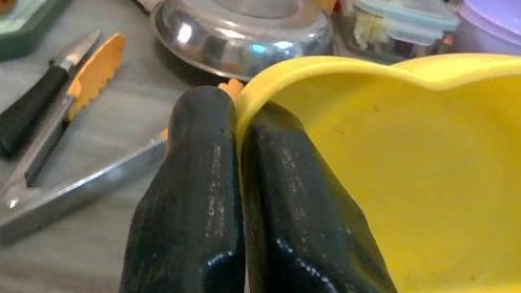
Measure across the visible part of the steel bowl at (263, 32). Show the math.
True span ≈ 16.0 cm
Edges: (155, 8), (331, 48)
Apparent span = sqrt((331 - 155)^2 + (48 - 8)^2) = 180 px
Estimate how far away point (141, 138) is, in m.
0.28
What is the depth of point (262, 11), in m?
0.37
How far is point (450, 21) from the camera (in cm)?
41.8
